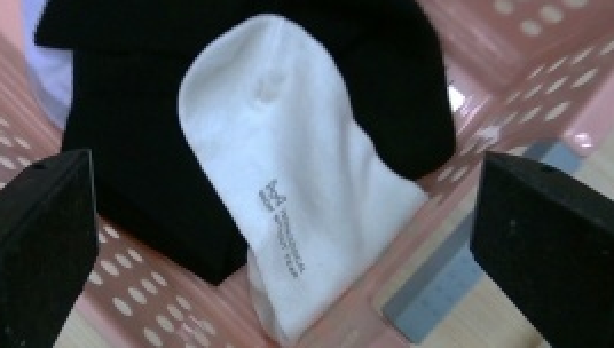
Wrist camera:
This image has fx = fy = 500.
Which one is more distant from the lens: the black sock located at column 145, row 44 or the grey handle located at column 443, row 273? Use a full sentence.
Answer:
From the camera's viewpoint, the farther of the black sock located at column 145, row 44 and the grey handle located at column 443, row 273 is the black sock.
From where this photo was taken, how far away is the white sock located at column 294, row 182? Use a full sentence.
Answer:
Seen from the camera, the white sock located at column 294, row 182 lies at a depth of 8.2 in.
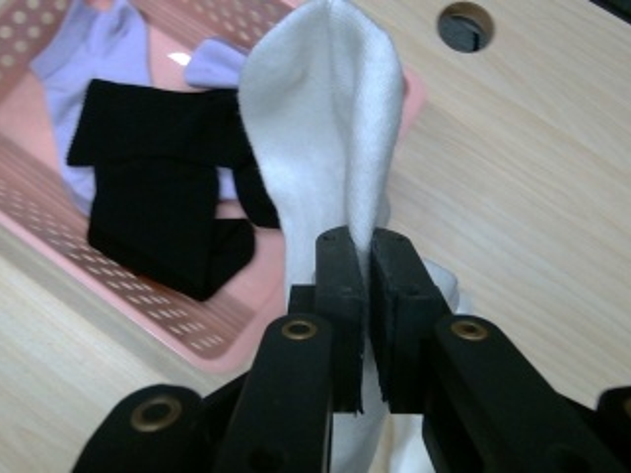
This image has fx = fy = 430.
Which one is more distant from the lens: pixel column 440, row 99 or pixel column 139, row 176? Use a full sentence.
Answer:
From the camera's viewpoint, the farther of pixel column 440, row 99 and pixel column 139, row 176 is pixel column 440, row 99.
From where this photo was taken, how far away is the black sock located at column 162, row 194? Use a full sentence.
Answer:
Seen from the camera, the black sock located at column 162, row 194 lies at a depth of 11.8 in.
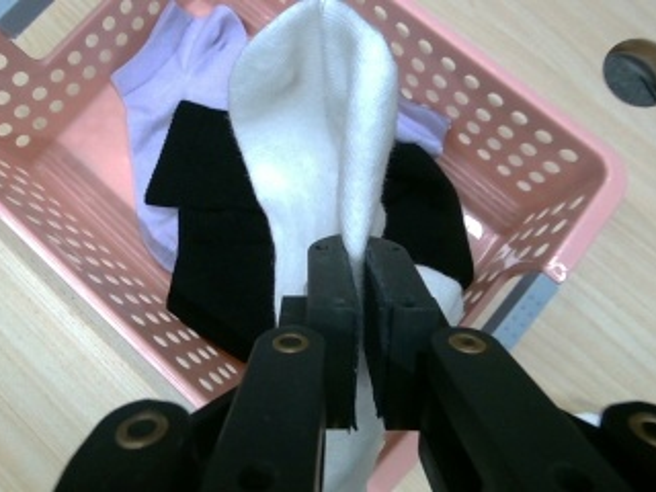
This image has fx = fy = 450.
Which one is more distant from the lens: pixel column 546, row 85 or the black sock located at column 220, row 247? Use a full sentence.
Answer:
From the camera's viewpoint, the farther of pixel column 546, row 85 and the black sock located at column 220, row 247 is pixel column 546, row 85.
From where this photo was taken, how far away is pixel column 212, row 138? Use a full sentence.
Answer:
Seen from the camera, pixel column 212, row 138 lies at a depth of 11.2 in.
